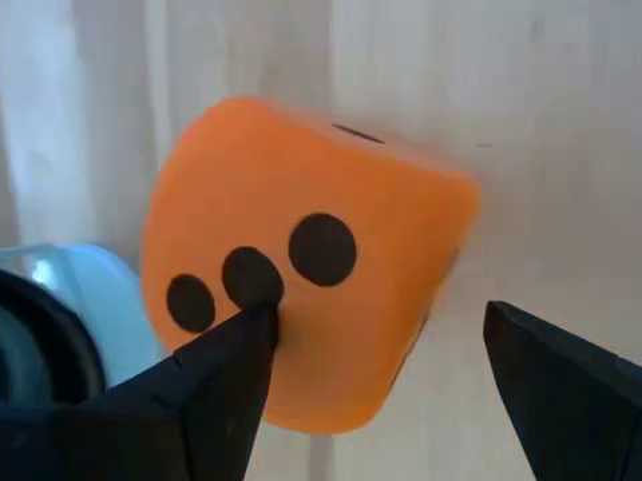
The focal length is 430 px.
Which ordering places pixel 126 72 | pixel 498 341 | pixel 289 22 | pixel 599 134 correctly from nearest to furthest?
1. pixel 498 341
2. pixel 599 134
3. pixel 289 22
4. pixel 126 72

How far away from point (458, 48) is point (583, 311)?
11.8 centimetres

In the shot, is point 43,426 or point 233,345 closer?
point 43,426

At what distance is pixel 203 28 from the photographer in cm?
21.5

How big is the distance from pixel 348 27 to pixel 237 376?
0.531ft

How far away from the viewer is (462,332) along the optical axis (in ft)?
0.630

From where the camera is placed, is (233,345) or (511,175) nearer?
(233,345)

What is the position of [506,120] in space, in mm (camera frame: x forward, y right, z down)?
(169, 74, -48)

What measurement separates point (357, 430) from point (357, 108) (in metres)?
0.161

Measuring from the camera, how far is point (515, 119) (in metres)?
0.168

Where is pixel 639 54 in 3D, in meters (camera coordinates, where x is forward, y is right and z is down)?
(0.148, 0.113, -0.066)

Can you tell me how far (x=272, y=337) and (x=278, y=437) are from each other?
0.166 meters

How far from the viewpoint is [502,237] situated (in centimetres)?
17.8

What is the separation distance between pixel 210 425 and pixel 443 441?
17.2cm

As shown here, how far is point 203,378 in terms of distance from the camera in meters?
0.067

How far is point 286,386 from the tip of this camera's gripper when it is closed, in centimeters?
3.3

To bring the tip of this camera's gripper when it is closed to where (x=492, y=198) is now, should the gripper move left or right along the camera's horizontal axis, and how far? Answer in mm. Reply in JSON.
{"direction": "right", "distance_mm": 57}

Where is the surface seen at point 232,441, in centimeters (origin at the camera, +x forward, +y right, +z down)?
(7.7, -1.6, 3.6)

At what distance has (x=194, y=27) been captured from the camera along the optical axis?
21.7cm

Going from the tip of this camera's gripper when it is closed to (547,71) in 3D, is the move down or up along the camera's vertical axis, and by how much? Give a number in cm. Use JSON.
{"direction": "up", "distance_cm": 8.4}

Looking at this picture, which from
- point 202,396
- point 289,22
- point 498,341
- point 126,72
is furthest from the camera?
point 126,72

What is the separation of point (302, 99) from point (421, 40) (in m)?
0.058

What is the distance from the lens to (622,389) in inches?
2.44

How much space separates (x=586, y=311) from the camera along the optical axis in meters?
0.170

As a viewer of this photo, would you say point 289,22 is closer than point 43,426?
No

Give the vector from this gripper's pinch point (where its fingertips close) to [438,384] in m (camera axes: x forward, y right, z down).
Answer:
(0.092, 0.041, 0.048)

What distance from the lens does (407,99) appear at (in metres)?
0.183
